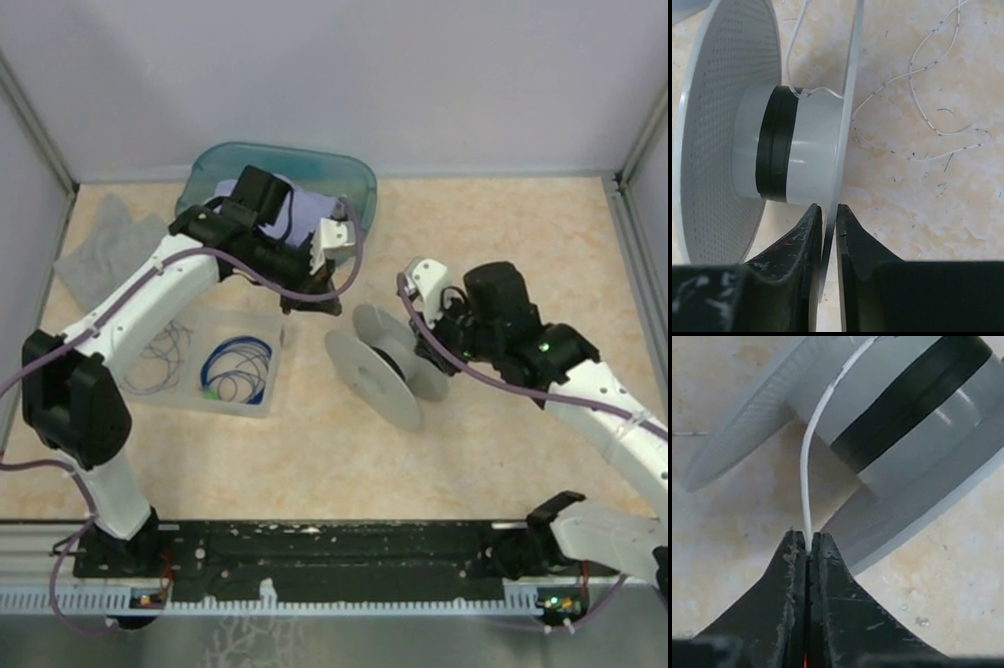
Depth estimate for the point at (681, 416), please. [cm] No need to be exact. Answer: 33 cm
Find the depth of the point at (918, 454). [cm] No need to be exact. Answer: 21 cm
Is the point at (884, 475) or is the point at (824, 453) the farther one from the camera? Answer: the point at (824, 453)
I wonder if the point at (896, 416) is further away from the camera than the point at (829, 462). Answer: no
